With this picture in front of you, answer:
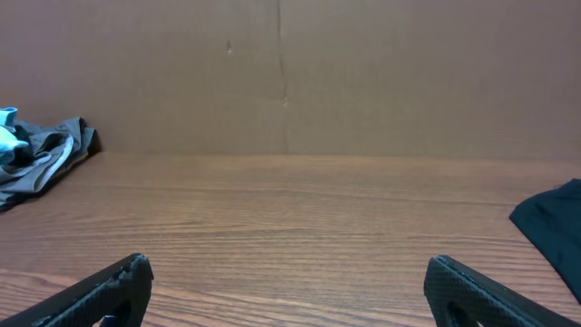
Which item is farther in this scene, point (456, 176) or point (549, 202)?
point (456, 176)

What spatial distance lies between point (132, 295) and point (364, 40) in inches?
21.50

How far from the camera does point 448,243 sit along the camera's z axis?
1.217 ft

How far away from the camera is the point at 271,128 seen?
63.0 cm

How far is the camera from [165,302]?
0.31m

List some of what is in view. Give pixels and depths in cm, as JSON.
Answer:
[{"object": "brown cardboard wall", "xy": [290, 74], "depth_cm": 57.4}]

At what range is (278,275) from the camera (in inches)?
13.39

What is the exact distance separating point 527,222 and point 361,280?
25.5 centimetres

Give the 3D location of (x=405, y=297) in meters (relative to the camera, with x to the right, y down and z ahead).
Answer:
(0.122, 0.140, 0.303)

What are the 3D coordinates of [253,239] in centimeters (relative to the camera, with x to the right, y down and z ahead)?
(-4.6, 10.5, 39.9)

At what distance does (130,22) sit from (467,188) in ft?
2.27

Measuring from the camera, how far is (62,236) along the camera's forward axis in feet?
1.39

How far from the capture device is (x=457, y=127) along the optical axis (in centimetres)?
57.1

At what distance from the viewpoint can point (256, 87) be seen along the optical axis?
595 millimetres

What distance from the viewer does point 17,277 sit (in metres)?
0.35

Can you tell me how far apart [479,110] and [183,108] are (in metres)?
0.59

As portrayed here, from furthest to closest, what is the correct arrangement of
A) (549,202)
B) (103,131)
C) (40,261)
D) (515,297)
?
(103,131), (549,202), (40,261), (515,297)
